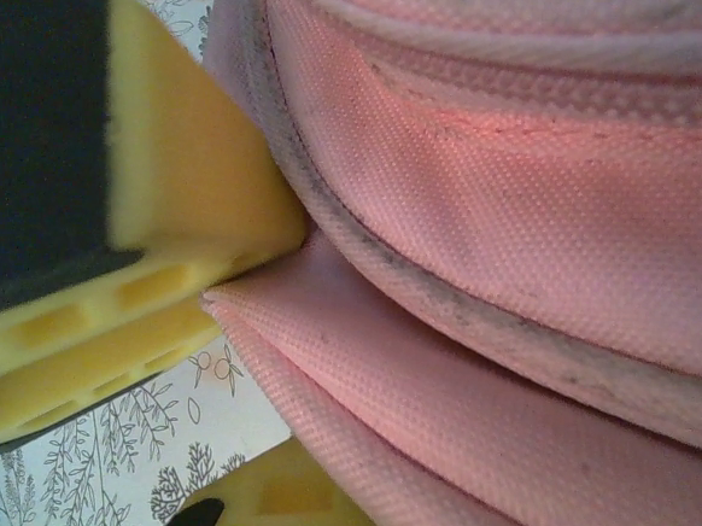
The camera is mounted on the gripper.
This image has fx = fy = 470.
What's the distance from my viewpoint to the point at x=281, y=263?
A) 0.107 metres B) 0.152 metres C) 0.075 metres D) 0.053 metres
C
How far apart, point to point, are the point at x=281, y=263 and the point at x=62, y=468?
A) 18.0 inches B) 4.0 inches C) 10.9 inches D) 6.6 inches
D
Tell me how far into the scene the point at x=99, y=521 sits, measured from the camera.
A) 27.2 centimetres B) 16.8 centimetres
B
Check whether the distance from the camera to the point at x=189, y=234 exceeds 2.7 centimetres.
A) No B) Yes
B
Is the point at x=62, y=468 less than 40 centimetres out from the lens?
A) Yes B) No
A
